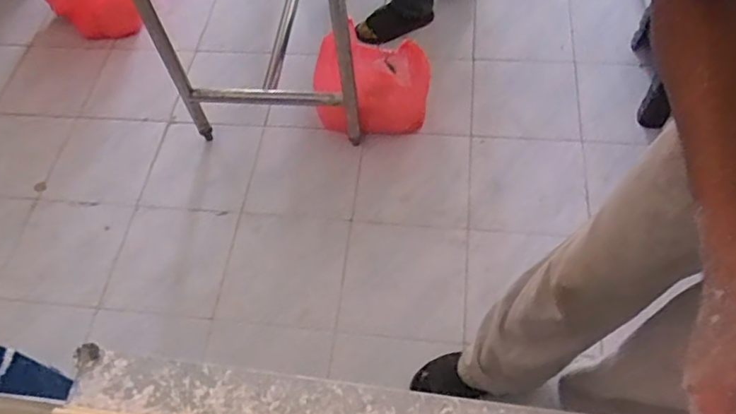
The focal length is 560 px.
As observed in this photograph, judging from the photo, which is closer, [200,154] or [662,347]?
[662,347]

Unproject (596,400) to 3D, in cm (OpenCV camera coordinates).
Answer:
(40.7, 34.6, 101.4)

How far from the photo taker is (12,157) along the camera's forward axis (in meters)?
1.70

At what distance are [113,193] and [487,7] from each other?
1.33 metres

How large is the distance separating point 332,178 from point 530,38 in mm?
822

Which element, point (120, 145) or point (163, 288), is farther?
point (120, 145)

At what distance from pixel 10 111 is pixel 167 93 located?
49.1 centimetres

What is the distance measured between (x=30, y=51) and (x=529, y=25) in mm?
1599

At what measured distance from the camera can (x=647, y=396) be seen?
94.2 centimetres

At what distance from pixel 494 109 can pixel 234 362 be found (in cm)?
102.1

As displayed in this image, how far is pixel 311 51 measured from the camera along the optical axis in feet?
5.93

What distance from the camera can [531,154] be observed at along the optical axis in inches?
62.58

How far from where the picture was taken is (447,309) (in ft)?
4.39

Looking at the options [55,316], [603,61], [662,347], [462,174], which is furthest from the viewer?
[603,61]

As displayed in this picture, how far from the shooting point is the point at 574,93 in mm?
1690

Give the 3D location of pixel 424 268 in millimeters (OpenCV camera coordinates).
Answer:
(140, 152, 1402)

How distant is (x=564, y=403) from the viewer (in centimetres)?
105.9

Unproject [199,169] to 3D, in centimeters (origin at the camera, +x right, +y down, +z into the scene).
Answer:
(-48.1, -10.8, 159.9)

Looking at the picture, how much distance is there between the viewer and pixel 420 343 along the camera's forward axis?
1275 millimetres

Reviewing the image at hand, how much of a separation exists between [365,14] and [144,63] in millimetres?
741

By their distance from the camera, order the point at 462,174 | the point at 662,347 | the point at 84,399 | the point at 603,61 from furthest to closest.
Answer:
the point at 603,61, the point at 462,174, the point at 662,347, the point at 84,399

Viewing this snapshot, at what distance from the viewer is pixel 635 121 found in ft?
5.33
